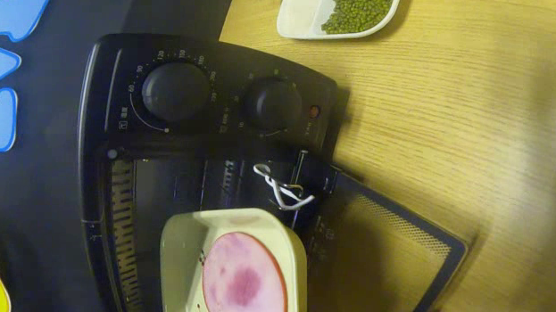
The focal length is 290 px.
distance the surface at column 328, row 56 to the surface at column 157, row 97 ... 17.4 cm
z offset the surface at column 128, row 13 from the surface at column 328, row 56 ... 11.4 cm
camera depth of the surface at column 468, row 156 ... 14.9 cm
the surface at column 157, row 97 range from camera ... 13.3 cm
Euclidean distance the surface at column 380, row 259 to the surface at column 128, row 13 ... 50.7 cm
